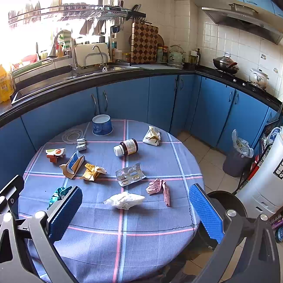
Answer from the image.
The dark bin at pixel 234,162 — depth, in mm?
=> 992 mm
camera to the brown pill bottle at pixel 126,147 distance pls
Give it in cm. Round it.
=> 40 cm
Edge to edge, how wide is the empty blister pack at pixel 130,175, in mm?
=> 45 mm
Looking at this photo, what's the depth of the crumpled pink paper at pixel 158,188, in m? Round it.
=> 0.32 m
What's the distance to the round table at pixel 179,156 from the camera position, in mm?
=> 423 mm
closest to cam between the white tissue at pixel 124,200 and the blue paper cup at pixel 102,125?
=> the white tissue
